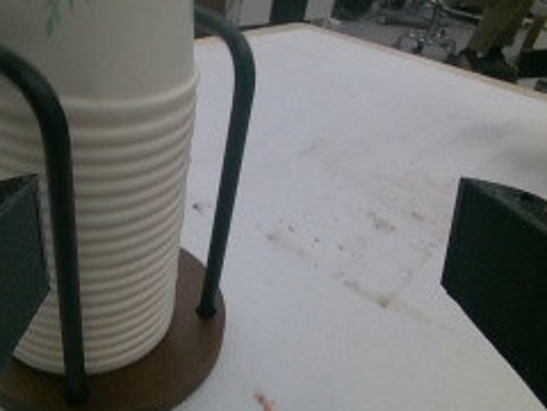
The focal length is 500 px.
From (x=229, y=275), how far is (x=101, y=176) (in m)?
0.131

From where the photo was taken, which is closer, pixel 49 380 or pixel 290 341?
pixel 49 380

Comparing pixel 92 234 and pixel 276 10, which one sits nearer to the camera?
pixel 92 234

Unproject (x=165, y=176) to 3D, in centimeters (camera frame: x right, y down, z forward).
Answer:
(-3.4, -0.9, 15.0)

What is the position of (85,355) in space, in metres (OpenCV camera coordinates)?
(-0.066, 0.053, 0.167)

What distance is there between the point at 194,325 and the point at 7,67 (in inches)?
5.26

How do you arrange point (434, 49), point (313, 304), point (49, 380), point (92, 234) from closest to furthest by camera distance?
point (92, 234) < point (49, 380) < point (313, 304) < point (434, 49)

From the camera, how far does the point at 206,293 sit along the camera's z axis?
0.205m

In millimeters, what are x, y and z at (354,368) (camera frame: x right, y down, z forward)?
(34, 70, 220)

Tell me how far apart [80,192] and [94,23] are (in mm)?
47

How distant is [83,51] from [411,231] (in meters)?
0.252

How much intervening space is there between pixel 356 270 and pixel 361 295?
0.020 m

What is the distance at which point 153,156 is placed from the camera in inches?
5.57

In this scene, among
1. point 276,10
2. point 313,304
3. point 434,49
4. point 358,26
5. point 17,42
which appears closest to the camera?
point 17,42

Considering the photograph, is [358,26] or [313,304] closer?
[313,304]

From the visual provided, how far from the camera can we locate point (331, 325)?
239 millimetres

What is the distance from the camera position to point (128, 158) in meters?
0.134

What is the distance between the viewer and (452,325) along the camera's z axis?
25.7cm

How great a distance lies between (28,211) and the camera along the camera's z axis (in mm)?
86

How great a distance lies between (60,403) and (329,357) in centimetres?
11.4

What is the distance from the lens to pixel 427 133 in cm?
47.0

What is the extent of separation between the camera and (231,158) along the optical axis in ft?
0.559

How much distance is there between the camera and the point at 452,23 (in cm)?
377.9
